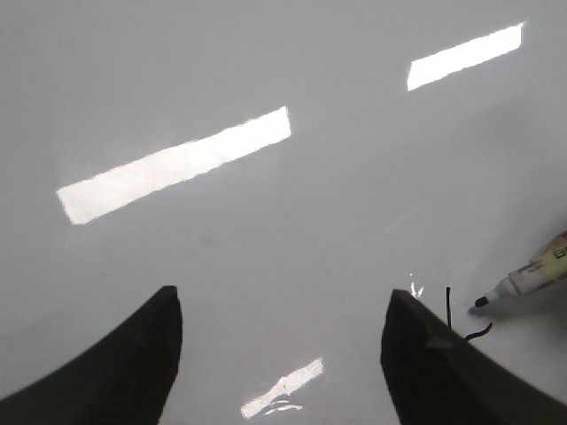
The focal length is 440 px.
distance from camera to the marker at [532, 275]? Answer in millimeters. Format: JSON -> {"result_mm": 264}
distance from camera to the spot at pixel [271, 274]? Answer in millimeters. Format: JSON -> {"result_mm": 228}
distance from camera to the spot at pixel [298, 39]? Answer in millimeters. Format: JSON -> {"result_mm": 285}
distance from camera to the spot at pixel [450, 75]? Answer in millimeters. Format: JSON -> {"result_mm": 317}
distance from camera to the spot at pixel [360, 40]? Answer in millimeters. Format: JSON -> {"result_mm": 302}
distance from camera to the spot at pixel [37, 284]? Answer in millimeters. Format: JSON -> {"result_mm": 193}
